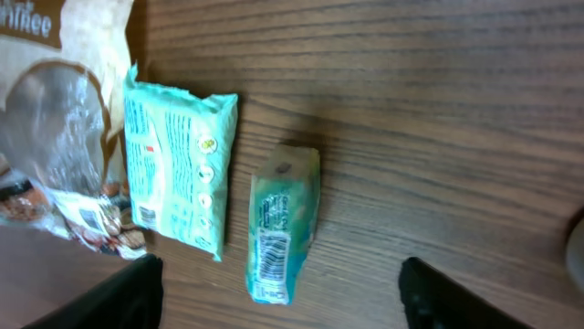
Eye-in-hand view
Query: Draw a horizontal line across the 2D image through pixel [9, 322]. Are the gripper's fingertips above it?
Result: yes
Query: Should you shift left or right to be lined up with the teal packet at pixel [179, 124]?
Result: left
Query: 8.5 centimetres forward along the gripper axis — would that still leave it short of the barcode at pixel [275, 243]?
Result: no
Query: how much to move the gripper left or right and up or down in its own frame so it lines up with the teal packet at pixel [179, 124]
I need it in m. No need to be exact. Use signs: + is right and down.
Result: -0.06, -0.02
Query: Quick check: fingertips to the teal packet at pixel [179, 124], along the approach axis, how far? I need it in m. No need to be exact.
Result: 0.09
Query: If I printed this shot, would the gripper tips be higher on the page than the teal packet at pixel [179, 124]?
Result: no
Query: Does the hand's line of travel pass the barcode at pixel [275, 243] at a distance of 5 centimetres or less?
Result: yes
